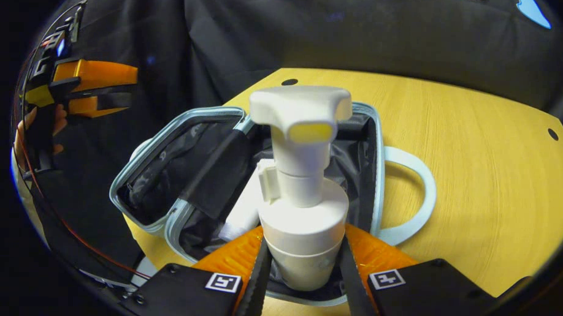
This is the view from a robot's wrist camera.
Is the surface at (339, 259) more remote from the camera than the surface at (202, 27)?
Options: Yes | No
-> No
Between the surface at (287, 203) and the upright white pump bottle at (300, 202), how far is it? Report lengths in cm.
-> 0.8 centimetres
Is the distance from the camera to the upright white pump bottle at (300, 202) smaller than the distance from the camera to the surface at (295, 285)?
Options: No | Yes
-> Yes
In this picture, how far from the camera is the surface at (197, 97)?
Options: 173.7 centimetres | 79.6 centimetres
-> 79.6 centimetres
